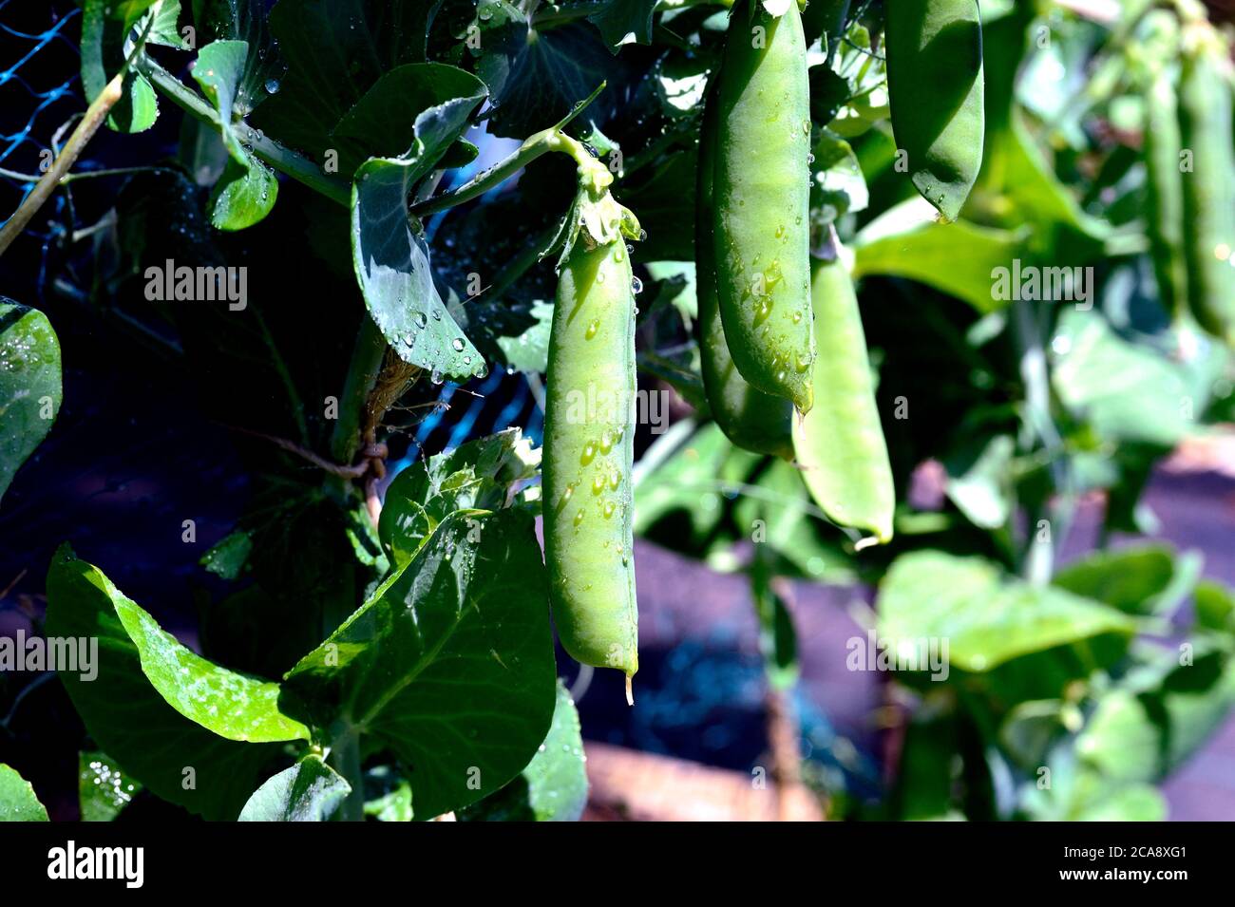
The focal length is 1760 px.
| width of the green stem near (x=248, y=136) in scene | 0.3 cm |
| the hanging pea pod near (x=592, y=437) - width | 1.4 cm |
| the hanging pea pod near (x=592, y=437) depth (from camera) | 28.1 cm |
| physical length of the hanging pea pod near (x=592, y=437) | 8.0 cm |
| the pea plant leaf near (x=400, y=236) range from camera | 28.6 cm |
